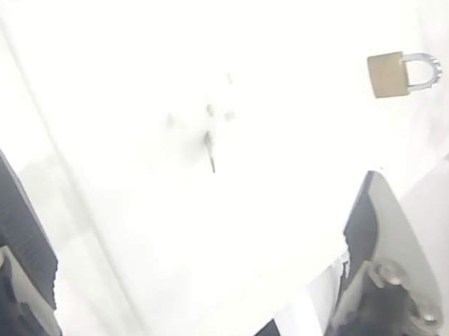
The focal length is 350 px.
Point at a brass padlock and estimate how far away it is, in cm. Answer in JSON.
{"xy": [389, 76], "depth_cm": 34.0}
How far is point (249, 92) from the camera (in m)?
0.26
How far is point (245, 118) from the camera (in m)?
0.26
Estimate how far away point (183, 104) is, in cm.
22.5
